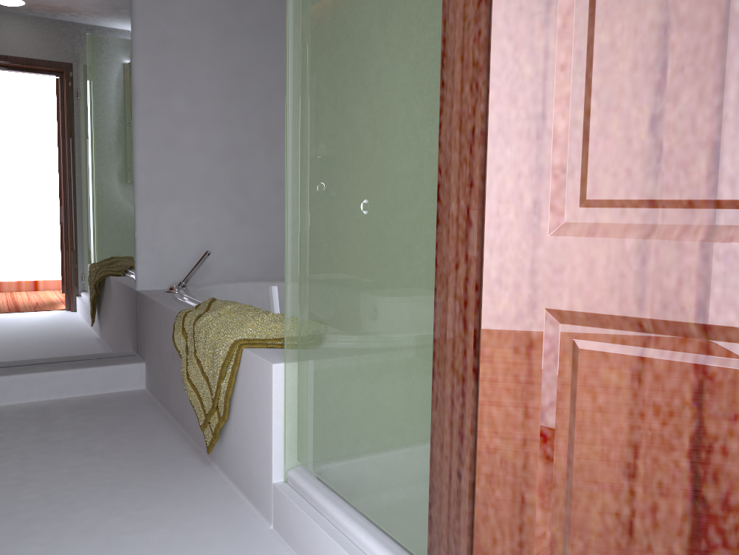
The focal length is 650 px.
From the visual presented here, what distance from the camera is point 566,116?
78 cm

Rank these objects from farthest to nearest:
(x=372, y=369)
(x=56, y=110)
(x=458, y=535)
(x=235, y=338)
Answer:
(x=56, y=110) → (x=235, y=338) → (x=372, y=369) → (x=458, y=535)

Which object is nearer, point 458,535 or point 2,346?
point 458,535

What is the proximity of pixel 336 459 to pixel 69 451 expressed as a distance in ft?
4.07

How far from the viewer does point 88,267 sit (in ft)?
10.2

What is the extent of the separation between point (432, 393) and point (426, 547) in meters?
0.39

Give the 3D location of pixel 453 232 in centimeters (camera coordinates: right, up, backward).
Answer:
(12, 6, -93)

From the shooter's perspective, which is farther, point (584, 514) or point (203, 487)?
point (203, 487)

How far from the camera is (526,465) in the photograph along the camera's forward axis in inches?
32.9

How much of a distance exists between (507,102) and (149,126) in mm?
2743

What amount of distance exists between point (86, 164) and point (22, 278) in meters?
0.60

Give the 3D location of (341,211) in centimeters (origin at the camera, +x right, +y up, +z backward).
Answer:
(-6, 15, -150)

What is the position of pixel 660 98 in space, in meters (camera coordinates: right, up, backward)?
(0.32, 0.20, -0.72)

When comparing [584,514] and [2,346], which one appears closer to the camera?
[584,514]

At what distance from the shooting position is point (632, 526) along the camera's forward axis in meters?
0.77

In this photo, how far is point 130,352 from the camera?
3234 mm

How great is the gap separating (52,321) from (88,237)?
0.42m

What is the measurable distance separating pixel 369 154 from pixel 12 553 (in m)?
1.31

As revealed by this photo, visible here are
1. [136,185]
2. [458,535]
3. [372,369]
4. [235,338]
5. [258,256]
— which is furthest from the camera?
[258,256]

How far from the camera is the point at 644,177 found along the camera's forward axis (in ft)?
2.41

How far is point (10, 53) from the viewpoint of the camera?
2860mm

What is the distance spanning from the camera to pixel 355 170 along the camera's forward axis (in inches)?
56.4

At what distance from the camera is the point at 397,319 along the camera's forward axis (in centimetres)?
131
